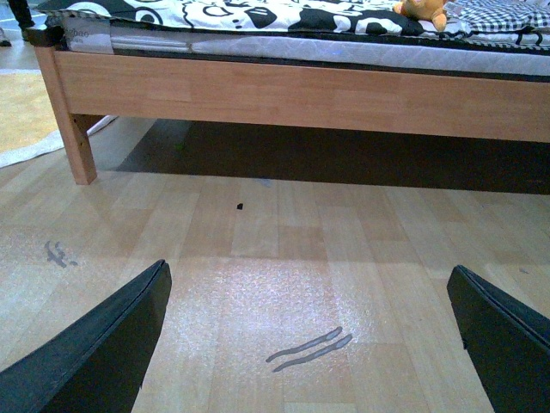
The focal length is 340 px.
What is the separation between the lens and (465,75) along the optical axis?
88.0 cm

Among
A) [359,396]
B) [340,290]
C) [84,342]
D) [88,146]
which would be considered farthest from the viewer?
[88,146]

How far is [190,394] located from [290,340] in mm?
211

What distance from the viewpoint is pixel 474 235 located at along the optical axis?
1.021m

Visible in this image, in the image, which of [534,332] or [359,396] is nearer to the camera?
[534,332]

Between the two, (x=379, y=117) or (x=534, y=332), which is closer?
(x=534, y=332)

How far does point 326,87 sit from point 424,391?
711 mm

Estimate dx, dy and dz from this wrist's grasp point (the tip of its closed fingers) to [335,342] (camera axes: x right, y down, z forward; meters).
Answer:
(0.113, 0.247, 0.589)

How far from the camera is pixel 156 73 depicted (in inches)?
34.62

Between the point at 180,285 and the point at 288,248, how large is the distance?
0.976 feet

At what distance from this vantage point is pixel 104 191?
1.098 m

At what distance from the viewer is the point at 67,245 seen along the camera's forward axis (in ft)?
2.893

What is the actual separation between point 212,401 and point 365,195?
0.804 meters

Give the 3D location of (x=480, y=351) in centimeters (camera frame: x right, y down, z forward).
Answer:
(5.2, 3.6, 8.6)

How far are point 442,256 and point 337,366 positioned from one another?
0.478m

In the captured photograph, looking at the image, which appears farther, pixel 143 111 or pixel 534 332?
pixel 143 111

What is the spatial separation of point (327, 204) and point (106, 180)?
74.7cm

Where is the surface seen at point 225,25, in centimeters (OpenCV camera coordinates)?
(-11.9, -45.1, 82.7)

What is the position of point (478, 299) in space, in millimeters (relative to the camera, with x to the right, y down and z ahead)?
(52, 23, 87)

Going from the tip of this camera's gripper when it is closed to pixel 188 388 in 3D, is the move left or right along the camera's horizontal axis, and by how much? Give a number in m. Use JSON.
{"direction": "left", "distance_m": 0.160}

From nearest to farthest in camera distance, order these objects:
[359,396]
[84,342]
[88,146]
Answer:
[84,342] < [359,396] < [88,146]

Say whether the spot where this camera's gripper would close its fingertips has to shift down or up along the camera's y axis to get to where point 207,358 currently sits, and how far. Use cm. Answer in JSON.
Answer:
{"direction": "down", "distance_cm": 25.6}

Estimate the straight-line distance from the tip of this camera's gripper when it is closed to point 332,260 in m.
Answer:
0.812

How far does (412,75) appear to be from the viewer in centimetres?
87.3

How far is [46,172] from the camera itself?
116.9 centimetres

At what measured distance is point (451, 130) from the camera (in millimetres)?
935

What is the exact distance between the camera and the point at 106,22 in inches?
32.46
